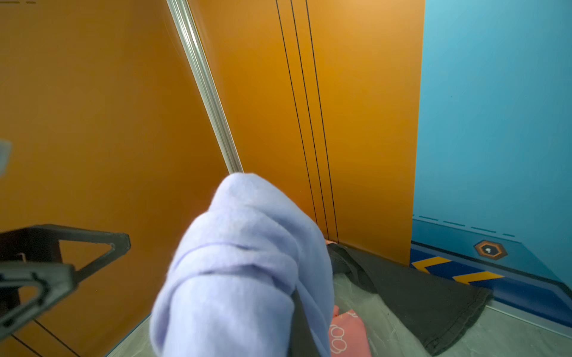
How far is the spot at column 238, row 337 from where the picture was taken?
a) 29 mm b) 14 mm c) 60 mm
c
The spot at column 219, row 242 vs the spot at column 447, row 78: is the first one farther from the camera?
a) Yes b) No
b
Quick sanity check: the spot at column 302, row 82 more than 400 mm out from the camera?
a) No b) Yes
b
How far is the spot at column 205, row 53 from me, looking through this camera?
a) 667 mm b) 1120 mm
a
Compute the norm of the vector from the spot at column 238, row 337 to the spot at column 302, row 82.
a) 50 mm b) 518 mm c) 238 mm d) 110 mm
b
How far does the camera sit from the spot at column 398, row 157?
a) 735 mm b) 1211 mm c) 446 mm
c
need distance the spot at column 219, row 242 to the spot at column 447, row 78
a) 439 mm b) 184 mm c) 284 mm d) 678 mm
a
